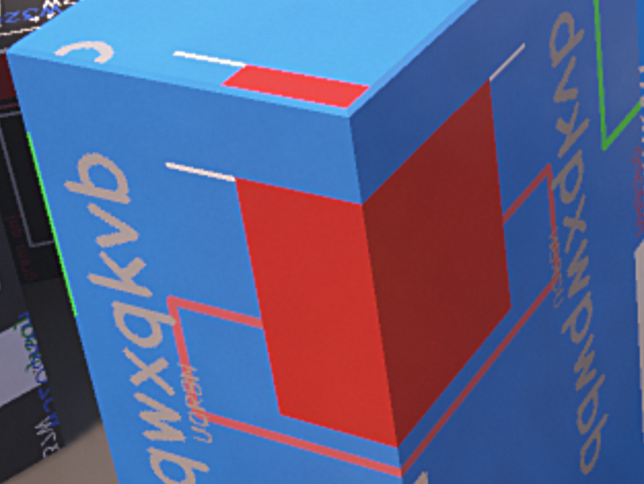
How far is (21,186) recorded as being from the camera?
49.8 cm

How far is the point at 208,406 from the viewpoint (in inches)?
11.17

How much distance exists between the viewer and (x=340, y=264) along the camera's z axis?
249 mm

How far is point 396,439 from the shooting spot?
26.3cm

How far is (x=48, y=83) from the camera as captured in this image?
0.860ft

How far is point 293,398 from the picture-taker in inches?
10.67
